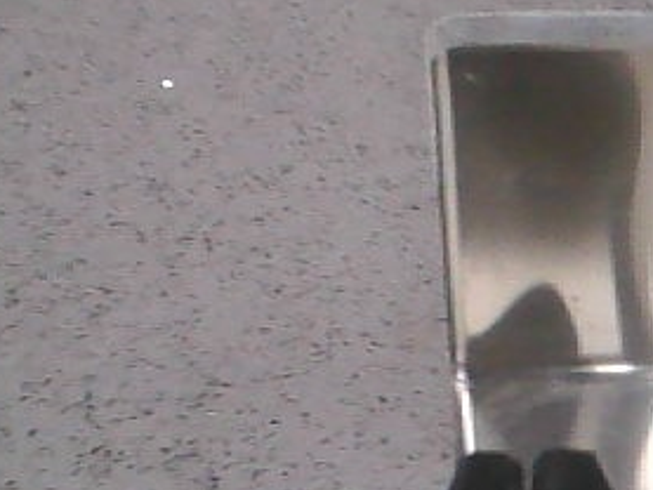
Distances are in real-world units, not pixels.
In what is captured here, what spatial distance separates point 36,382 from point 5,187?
0.084 metres

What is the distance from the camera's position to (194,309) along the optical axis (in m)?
0.339

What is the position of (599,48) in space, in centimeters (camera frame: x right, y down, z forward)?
(10.7, -7.8, 44.4)

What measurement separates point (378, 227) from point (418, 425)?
7.7cm

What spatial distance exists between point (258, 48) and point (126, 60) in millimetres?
47

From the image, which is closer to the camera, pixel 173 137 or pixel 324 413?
pixel 324 413

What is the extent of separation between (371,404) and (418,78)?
148 mm

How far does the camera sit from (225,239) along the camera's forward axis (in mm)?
359

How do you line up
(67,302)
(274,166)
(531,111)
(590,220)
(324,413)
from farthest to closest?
(590,220) > (531,111) > (274,166) > (67,302) > (324,413)

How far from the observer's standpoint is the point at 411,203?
0.367m

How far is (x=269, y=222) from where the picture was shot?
1.191ft

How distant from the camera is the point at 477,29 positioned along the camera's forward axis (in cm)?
44.4

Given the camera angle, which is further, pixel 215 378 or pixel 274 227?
pixel 274 227

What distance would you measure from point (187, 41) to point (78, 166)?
0.077 m

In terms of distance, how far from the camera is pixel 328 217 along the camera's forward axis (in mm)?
364

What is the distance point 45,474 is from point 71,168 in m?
0.119

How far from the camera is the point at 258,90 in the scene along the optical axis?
1.358ft

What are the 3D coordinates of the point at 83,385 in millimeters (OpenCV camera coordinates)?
(-64, 37, 321)

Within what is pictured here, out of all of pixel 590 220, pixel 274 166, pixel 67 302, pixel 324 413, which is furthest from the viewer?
pixel 590 220

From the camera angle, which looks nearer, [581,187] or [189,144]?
[189,144]

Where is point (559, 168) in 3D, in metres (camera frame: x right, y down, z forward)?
(0.097, -0.032, 0.477)

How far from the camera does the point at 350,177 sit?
0.377m

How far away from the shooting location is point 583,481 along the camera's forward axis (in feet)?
0.339
